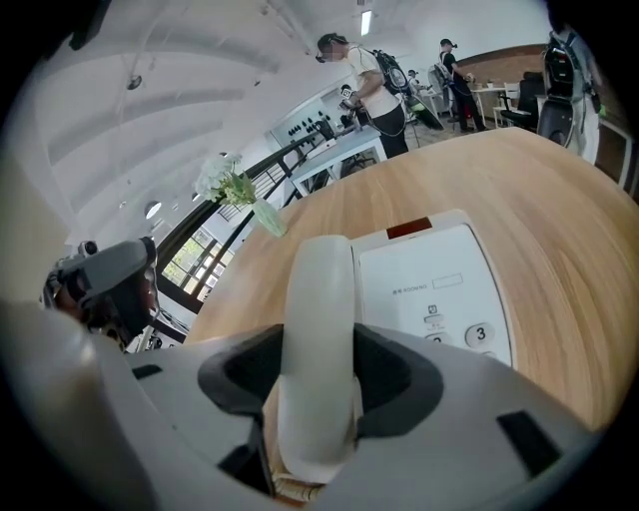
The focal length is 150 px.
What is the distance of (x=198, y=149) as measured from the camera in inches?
162.33

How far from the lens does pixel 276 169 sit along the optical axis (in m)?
5.621

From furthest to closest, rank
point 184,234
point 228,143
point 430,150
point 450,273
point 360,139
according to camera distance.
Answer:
point 228,143 > point 360,139 > point 184,234 > point 430,150 > point 450,273

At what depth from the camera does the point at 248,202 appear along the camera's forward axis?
0.357 metres

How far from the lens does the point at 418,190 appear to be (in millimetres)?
250

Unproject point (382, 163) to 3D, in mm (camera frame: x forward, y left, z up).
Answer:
(423, -205, 291)

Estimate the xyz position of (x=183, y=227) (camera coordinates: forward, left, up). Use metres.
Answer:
(0.537, 0.610, 0.118)

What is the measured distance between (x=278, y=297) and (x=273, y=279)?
60 millimetres

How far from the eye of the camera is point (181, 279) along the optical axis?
5525 mm

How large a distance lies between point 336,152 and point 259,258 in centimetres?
109.1

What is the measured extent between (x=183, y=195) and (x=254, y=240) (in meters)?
7.559

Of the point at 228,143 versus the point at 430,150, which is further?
the point at 228,143

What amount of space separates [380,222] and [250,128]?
6.850 m

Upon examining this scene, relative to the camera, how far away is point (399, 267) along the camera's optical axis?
0.370 ft

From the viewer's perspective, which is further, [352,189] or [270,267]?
[352,189]

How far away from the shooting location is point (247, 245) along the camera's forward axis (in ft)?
1.982

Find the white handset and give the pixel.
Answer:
(319, 300)

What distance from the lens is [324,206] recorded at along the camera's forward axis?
0.425 metres
